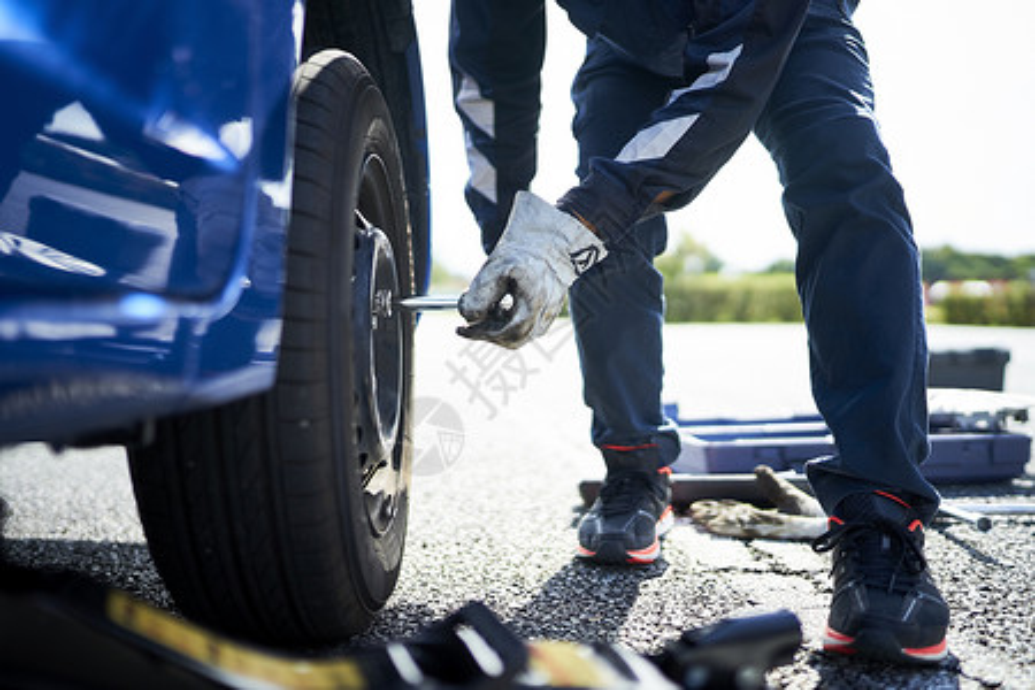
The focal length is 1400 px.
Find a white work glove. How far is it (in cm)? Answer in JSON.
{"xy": [527, 274], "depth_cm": 155.7}
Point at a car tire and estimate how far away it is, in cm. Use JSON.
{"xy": [327, 410], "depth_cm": 131.7}
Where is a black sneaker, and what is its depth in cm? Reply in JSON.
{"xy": [882, 583], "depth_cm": 151.5}
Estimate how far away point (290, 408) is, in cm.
130.3
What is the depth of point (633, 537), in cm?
184.4
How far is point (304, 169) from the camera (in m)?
1.32
